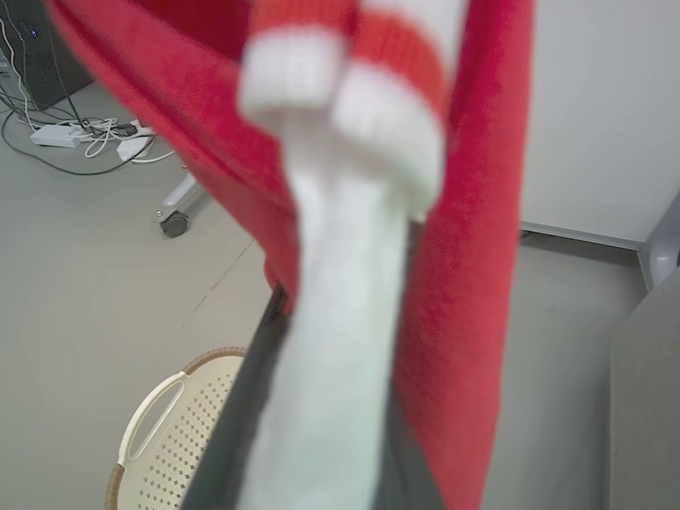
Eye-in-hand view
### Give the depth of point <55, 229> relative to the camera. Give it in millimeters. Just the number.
888

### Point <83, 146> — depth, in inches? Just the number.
46.5

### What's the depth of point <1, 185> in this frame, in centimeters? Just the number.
105.5

